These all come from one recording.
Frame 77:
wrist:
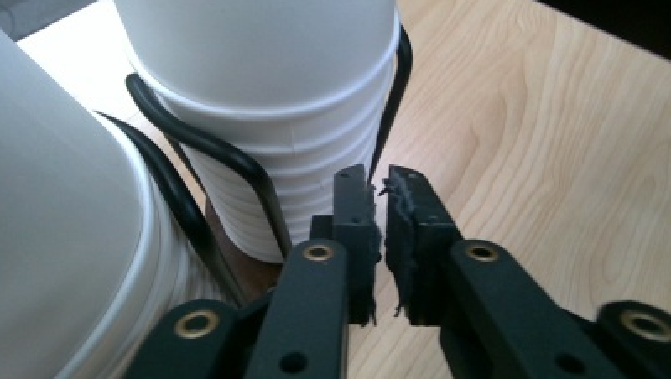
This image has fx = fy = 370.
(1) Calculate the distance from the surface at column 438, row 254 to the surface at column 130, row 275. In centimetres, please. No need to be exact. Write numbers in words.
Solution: Seven centimetres
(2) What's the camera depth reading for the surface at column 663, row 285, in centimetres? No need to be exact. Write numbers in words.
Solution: Twenty-three centimetres
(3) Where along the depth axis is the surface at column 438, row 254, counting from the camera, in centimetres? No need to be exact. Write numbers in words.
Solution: Eight centimetres
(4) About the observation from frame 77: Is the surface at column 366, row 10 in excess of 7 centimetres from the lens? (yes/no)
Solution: Yes
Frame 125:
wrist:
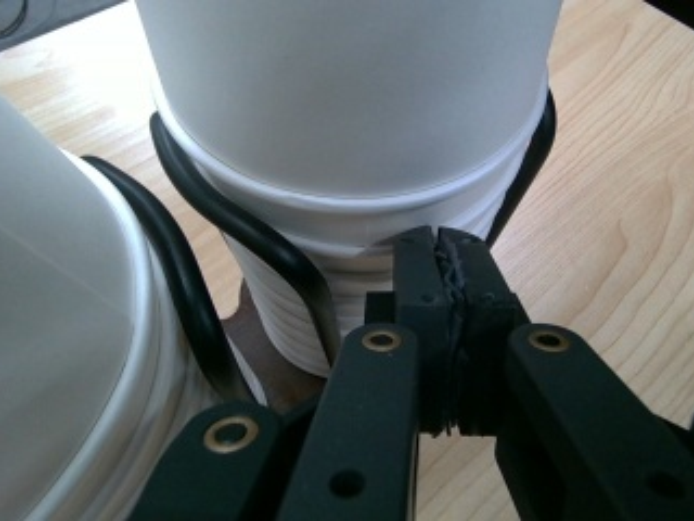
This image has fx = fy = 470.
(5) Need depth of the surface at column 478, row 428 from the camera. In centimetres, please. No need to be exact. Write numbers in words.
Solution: Eight centimetres
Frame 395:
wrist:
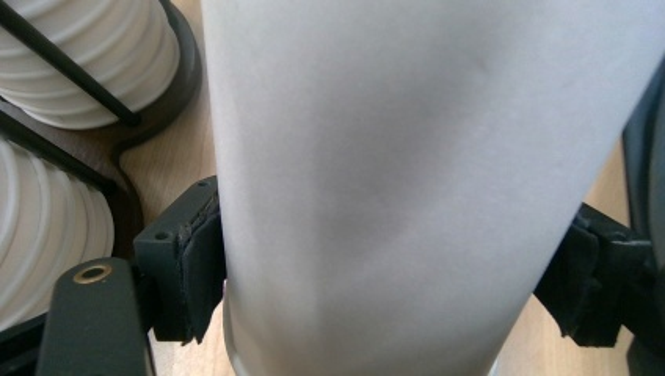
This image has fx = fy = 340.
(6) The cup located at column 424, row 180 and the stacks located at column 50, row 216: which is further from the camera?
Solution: The stacks
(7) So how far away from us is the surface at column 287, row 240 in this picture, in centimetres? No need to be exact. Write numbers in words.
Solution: Six centimetres
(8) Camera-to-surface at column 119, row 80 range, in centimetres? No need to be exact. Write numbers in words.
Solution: Fifteen centimetres
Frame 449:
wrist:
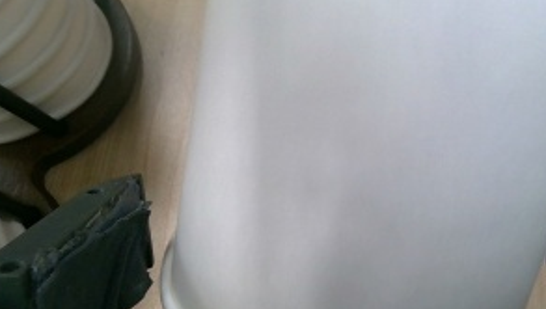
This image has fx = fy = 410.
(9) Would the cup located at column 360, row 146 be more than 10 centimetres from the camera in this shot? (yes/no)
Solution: No
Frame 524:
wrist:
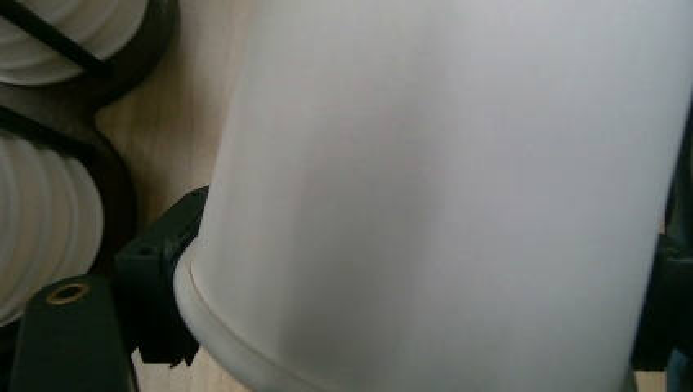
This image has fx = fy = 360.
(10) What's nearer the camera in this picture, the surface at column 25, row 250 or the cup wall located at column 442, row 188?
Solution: The cup wall located at column 442, row 188
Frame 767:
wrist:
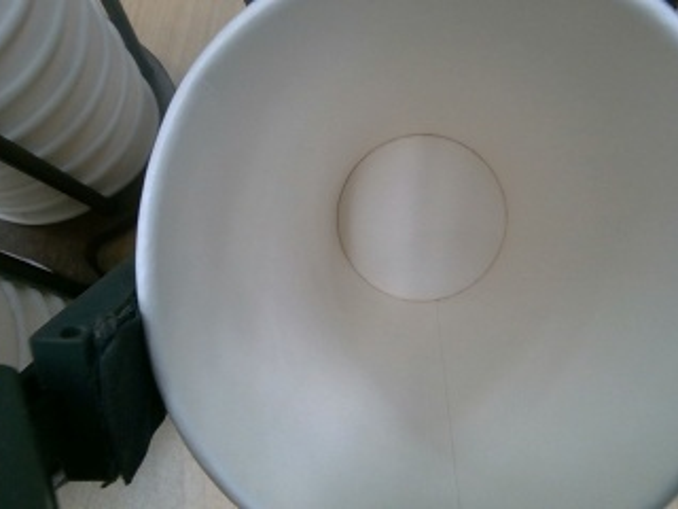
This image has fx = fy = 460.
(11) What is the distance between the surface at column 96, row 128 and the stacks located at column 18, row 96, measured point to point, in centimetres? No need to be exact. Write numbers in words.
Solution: Three centimetres
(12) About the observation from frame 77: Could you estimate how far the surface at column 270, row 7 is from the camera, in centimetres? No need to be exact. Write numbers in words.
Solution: Eight centimetres
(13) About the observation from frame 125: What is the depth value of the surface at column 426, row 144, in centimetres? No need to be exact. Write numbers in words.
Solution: Nine centimetres
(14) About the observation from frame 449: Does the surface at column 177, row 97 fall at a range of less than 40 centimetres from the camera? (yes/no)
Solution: Yes
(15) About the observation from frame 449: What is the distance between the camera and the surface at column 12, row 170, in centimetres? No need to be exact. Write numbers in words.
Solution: Seventeen centimetres
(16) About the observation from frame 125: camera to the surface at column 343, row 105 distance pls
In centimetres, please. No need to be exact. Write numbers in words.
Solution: Eight centimetres
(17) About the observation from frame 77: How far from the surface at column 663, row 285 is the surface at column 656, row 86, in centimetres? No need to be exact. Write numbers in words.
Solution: Twenty centimetres
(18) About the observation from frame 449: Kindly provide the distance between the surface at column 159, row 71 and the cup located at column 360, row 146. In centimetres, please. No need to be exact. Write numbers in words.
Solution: Seventeen centimetres
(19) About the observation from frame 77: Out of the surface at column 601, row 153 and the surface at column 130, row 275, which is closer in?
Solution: The surface at column 130, row 275
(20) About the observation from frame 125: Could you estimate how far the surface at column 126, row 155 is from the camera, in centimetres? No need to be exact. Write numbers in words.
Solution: Twenty-eight centimetres
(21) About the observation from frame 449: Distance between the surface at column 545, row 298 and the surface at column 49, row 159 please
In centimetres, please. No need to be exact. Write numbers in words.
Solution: Twenty-two centimetres
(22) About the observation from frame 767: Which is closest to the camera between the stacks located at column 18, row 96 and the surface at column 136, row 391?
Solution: The surface at column 136, row 391
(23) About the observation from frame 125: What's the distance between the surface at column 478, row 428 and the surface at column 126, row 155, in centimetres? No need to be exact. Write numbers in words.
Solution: Twenty-six centimetres
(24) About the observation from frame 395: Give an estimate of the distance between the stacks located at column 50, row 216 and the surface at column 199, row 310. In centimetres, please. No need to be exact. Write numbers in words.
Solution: Nine centimetres
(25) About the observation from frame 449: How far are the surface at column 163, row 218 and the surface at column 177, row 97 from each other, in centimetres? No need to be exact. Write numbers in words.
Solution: Six centimetres
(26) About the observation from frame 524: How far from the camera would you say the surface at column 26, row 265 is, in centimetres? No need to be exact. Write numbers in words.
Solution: Eleven centimetres
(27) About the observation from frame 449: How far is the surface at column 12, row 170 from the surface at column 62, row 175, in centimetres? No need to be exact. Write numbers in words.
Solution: Two centimetres
